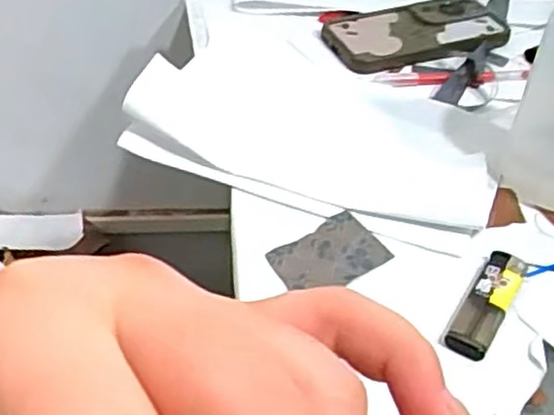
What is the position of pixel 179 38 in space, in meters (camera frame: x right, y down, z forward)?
(-0.106, -0.182, 0.758)

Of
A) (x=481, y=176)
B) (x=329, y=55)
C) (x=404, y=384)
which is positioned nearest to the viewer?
(x=404, y=384)

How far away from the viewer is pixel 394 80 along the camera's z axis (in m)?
0.585

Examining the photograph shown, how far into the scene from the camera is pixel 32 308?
0.124 m

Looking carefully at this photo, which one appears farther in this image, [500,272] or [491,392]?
[500,272]

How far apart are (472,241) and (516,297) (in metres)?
0.048

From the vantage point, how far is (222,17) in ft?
2.197

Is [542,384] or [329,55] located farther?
[329,55]

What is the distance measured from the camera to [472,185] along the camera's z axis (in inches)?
19.37

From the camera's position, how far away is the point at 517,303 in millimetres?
415

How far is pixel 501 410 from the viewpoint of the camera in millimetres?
359

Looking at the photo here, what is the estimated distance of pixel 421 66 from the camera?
0.604m

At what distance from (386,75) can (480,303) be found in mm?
251

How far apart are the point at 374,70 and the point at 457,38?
0.292ft

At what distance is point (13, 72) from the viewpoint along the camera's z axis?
75.6cm

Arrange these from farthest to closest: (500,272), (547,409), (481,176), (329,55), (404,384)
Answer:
(329,55), (481,176), (500,272), (547,409), (404,384)

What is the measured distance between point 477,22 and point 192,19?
25.9 centimetres

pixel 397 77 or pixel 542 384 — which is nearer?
pixel 542 384

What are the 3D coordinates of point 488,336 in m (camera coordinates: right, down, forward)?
(0.114, 0.070, 0.387)

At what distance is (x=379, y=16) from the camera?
0.647m

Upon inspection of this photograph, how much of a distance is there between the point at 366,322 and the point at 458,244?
0.994ft

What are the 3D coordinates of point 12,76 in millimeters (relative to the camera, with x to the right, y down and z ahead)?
(-289, -143, 763)

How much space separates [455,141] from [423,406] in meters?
0.402
